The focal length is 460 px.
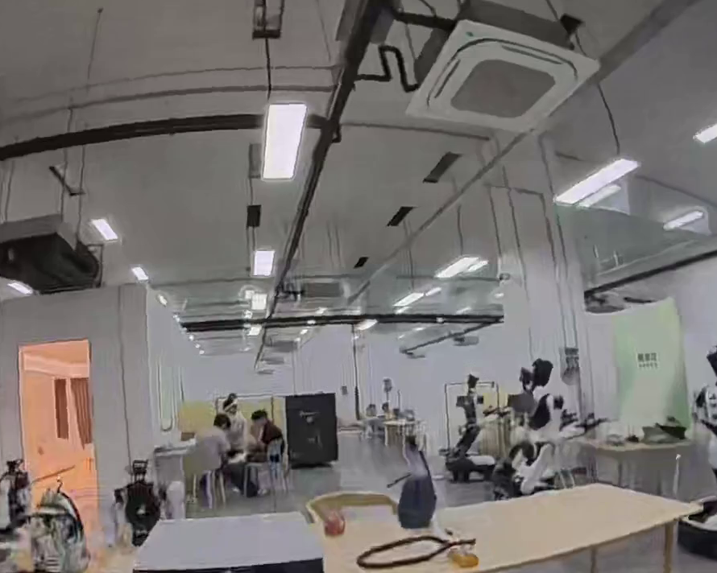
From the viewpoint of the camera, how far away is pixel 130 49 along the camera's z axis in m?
4.496

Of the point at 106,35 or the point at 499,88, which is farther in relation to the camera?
the point at 106,35

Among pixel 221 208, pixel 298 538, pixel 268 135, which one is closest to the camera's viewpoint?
pixel 298 538

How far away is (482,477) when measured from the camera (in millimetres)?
6161

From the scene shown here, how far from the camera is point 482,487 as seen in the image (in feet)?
18.858

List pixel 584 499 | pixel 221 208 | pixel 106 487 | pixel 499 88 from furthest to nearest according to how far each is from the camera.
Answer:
pixel 221 208 → pixel 106 487 → pixel 499 88 → pixel 584 499

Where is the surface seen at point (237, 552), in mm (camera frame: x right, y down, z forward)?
(-361, 818, 1211)

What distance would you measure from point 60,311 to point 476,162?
23.553ft

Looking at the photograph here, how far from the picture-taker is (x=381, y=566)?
1320 mm

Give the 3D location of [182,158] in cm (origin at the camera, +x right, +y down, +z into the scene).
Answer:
(-269.9, -220.1, 699.4)

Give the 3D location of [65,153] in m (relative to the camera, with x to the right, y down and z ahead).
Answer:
(-4.282, -2.354, 6.034)

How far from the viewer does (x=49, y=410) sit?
539.0cm

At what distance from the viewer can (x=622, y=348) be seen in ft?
15.988

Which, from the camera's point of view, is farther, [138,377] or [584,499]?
[138,377]

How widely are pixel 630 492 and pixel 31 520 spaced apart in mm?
2861

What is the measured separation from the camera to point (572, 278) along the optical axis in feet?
22.254

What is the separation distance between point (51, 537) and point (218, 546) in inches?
24.25

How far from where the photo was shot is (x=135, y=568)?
3.360 ft

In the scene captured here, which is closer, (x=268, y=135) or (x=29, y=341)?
(x=268, y=135)

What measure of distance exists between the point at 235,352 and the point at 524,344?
5.136 meters

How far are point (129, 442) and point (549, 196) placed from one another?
23.932 ft

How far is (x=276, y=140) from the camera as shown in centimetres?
377.7

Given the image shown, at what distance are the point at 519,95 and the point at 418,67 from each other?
2.350ft
